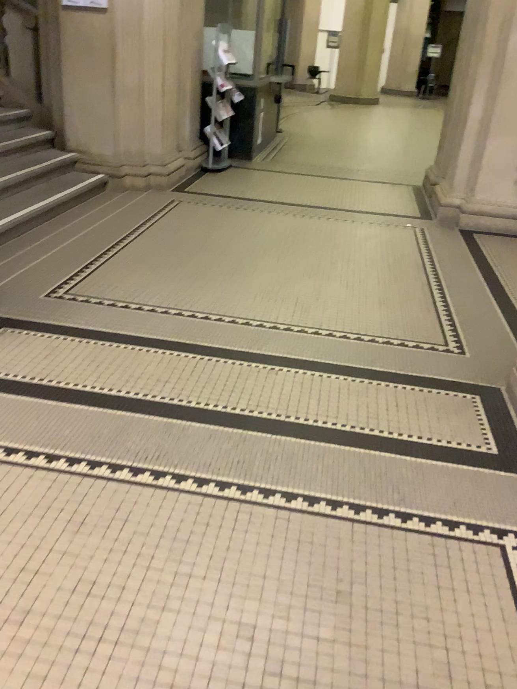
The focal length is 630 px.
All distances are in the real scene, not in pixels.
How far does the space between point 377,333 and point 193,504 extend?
70.4 inches

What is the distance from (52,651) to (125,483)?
26.6 inches

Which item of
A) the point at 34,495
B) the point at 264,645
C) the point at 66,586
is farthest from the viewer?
the point at 34,495

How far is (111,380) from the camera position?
2856 millimetres

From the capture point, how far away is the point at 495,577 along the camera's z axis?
1.96 m

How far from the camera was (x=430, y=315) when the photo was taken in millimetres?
3905

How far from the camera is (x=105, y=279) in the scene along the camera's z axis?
13.0ft

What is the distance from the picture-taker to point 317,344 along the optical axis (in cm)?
337

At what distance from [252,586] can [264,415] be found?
0.93 metres

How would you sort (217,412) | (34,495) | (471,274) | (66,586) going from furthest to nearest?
(471,274) → (217,412) → (34,495) → (66,586)

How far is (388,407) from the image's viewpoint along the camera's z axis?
9.37ft

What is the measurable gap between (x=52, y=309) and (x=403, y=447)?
208cm

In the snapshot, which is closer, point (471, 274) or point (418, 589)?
point (418, 589)

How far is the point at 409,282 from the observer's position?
4.40 meters

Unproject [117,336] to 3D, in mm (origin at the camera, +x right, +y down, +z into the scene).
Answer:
(-739, -45, 3269)

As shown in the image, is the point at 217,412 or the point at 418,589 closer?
the point at 418,589

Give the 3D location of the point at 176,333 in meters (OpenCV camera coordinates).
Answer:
(-0.44, -0.06, 3.36)

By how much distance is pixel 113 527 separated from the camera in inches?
80.0

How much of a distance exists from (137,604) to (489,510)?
1266mm

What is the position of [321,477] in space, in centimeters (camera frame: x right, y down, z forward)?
(23, 50, 236)

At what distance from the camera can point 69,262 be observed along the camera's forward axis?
165 inches

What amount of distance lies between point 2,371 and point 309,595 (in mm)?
1772

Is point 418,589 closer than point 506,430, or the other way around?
point 418,589
